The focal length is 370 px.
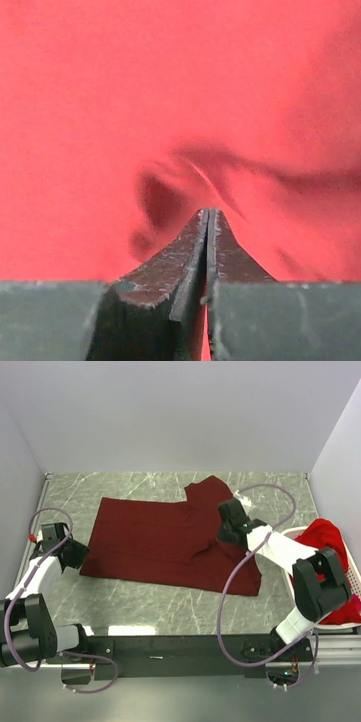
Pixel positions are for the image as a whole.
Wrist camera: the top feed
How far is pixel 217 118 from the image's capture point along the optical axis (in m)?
0.210

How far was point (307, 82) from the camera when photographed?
0.191 metres

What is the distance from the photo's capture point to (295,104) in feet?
0.641

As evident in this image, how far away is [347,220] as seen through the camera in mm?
198

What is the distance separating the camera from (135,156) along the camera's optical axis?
0.230 meters

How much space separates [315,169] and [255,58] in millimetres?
69

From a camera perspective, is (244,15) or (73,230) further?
(73,230)

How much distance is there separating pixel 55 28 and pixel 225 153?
0.127 m

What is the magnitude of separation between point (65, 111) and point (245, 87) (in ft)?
0.370

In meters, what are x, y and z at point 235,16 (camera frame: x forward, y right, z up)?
(0.196, 0.030, 0.088)

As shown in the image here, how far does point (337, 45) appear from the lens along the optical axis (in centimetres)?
18.3

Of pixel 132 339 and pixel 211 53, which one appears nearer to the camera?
pixel 132 339

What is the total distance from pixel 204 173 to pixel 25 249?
14.1 cm

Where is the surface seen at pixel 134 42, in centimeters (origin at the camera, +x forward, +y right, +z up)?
(21.6, -2.6, 8.0)

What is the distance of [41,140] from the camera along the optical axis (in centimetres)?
24.8

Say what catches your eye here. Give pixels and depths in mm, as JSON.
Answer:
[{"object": "cloth", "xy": [102, 90], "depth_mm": 228}]

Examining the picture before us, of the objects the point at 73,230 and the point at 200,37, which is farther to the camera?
the point at 73,230

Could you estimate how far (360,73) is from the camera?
18.2 cm
